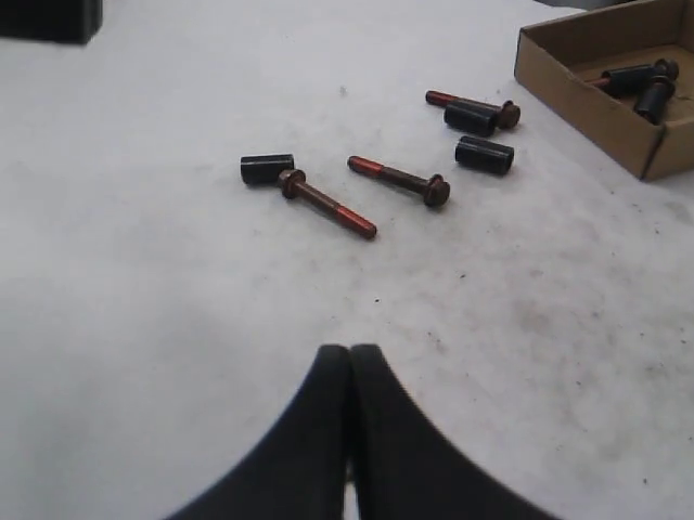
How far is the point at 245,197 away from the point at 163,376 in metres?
0.133

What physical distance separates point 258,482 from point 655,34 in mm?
500

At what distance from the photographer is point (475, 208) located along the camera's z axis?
1.070 ft

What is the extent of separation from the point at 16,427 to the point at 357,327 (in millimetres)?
161

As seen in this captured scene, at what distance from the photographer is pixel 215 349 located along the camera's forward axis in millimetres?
263

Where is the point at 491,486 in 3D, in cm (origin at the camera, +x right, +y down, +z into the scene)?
(1.8, 3.1, 6.6)

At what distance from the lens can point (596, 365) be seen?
244mm

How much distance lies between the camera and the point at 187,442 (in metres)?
0.230

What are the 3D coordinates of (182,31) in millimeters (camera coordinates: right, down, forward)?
(-169, -210, 549)

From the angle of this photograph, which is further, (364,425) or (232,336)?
(232,336)

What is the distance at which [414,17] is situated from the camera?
0.540m

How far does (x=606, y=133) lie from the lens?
1.147ft

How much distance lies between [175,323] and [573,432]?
0.639ft

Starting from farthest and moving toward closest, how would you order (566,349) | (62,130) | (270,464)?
(62,130) > (566,349) > (270,464)

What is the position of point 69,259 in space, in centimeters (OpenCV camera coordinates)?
(-16.4, 1.3, 31.6)

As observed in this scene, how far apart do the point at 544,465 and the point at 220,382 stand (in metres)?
0.145

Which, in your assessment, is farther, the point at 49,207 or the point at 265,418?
the point at 49,207

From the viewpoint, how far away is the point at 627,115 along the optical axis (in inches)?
12.90

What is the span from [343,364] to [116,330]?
0.210 meters

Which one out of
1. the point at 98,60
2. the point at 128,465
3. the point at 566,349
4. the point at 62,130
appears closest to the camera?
the point at 128,465

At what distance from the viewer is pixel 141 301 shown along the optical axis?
0.289 m

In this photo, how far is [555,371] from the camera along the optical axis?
24.3 centimetres

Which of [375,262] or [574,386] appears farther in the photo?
[375,262]
